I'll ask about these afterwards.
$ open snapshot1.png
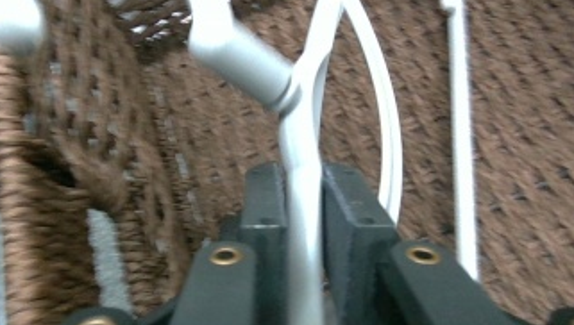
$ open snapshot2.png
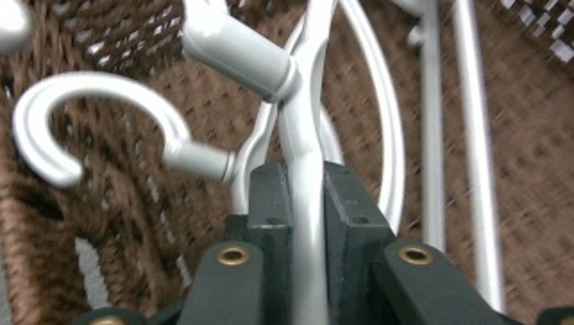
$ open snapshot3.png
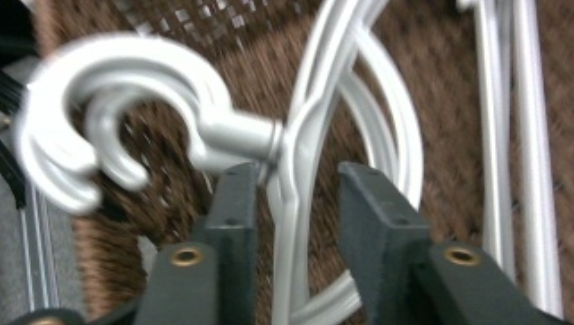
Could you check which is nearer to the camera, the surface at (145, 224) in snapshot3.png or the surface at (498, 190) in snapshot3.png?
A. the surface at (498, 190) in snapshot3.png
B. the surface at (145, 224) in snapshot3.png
B.
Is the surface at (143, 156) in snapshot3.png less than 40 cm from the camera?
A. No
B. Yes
B.
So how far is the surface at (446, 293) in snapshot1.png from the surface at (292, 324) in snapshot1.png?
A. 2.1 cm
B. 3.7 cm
B.
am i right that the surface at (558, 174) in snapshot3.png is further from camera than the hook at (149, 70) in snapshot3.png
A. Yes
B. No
A.
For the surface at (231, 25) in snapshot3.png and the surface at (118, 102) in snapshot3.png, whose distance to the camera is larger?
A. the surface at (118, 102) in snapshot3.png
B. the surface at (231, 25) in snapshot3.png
B.
